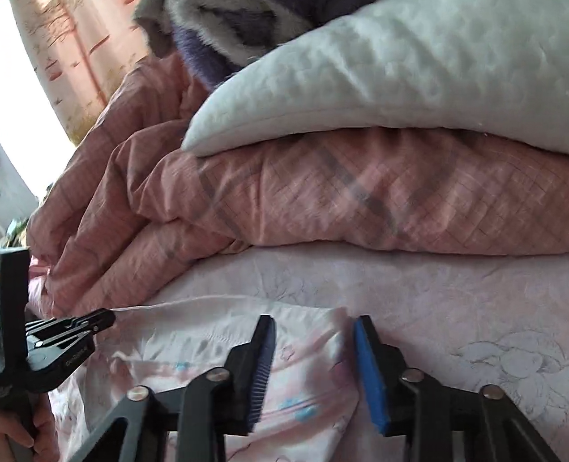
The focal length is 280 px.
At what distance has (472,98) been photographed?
84 mm

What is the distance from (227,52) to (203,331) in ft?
0.731

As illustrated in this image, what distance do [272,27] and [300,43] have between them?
79 millimetres

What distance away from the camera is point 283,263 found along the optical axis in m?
0.193

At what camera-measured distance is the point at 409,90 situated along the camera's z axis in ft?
0.332

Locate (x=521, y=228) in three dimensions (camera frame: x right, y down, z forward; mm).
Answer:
(113, -4, 96)

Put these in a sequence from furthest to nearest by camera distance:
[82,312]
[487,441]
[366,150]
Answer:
[82,312]
[366,150]
[487,441]

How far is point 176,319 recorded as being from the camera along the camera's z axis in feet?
0.634

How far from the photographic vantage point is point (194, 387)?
6.4 centimetres

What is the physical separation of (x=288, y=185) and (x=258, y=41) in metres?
0.135

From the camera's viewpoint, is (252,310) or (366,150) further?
(252,310)

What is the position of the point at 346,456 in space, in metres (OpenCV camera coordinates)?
(0.023, 0.091, 0.081)

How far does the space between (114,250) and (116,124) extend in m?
0.195

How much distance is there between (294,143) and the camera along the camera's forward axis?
183 millimetres

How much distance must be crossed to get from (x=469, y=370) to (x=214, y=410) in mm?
97

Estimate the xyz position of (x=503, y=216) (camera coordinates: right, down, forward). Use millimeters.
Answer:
(103, -9, 100)

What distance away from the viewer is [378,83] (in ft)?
0.356

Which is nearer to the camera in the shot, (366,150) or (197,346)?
(366,150)

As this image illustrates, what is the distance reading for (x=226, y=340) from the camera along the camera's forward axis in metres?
0.160

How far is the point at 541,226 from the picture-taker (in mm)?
90

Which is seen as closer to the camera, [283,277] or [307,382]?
[307,382]

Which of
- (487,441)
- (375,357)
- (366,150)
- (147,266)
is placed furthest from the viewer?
(147,266)

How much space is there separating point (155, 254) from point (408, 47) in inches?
11.01
